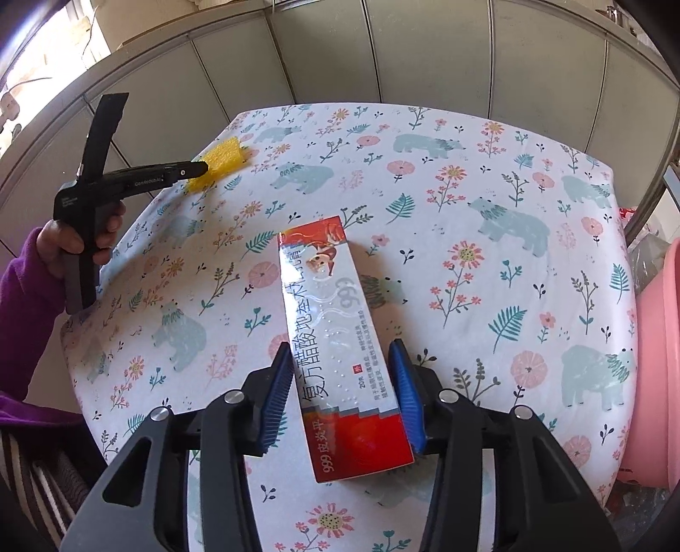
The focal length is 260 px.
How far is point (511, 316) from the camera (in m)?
0.122
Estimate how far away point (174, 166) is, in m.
0.204
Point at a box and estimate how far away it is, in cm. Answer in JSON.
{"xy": [355, 432], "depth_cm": 8.9}
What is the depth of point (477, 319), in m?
0.127
